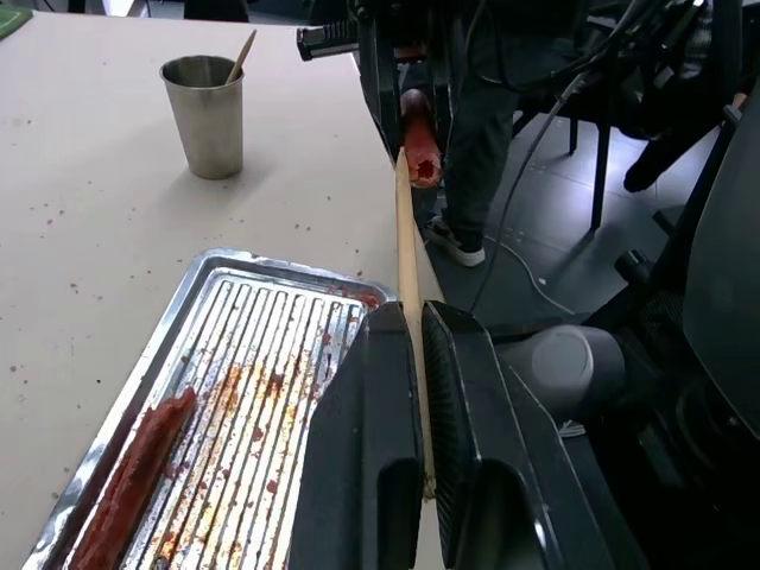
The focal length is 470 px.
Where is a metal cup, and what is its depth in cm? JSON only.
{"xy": [214, 115], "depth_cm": 37.0}
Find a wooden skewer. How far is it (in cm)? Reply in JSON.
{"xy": [405, 238], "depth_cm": 12.9}
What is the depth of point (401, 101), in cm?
19.9
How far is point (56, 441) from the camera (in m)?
0.233
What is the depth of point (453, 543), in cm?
6.6
